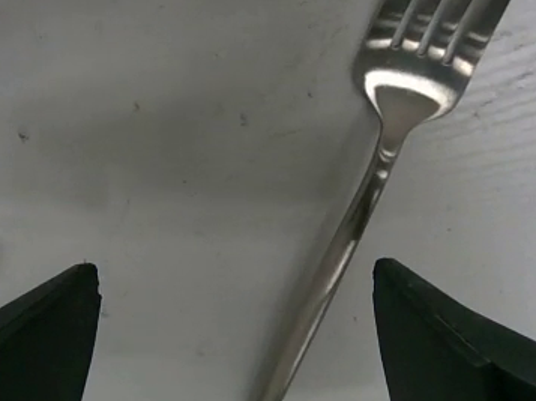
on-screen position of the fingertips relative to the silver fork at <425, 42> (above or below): below
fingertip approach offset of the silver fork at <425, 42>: 0.032m
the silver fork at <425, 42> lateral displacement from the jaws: right: 0.044m
